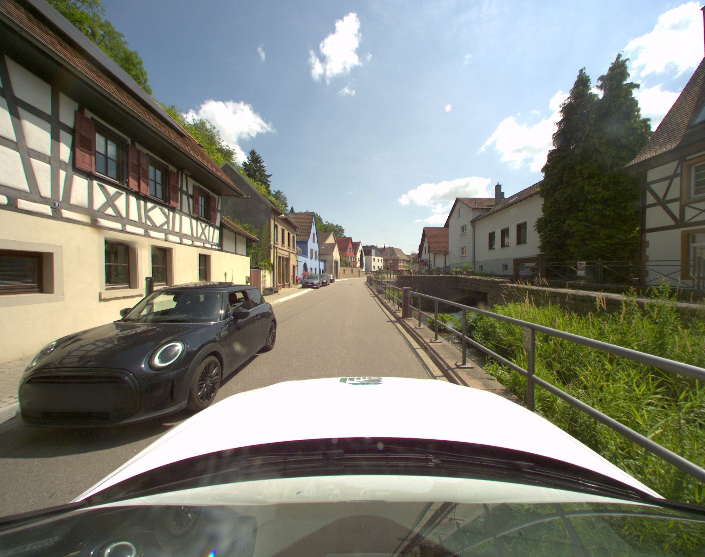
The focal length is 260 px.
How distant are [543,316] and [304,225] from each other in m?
40.4

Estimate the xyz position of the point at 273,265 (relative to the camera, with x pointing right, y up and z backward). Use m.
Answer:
(-7.06, 0.93, -22.15)

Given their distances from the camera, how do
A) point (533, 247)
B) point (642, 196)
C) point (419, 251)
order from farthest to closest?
point (419, 251) → point (533, 247) → point (642, 196)

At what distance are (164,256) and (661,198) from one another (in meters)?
19.4

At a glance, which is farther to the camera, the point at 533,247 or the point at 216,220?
the point at 533,247

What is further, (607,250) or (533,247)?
(533,247)

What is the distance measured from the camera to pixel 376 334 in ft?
23.8

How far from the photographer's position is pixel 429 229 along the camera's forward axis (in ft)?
163

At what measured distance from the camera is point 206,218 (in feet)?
37.2

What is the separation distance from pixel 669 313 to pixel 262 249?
20.3m

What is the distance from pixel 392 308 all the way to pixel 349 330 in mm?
5173

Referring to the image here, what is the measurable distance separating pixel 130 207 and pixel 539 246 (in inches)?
871

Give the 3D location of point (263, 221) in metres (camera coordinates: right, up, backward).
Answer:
(-7.94, 4.60, -22.18)

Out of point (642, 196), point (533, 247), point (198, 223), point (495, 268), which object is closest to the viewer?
point (198, 223)

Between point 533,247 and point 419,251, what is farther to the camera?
point 419,251

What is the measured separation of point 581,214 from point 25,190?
21.4 meters

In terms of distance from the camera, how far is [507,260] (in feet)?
79.3

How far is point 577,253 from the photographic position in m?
15.0

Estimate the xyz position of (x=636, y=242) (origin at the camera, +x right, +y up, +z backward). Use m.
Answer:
(13.98, 1.72, -13.22)

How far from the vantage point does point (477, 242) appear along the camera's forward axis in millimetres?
30303

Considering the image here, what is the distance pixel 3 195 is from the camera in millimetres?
4324

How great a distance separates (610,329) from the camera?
5.05m

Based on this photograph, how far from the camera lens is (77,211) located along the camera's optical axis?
18.5 ft
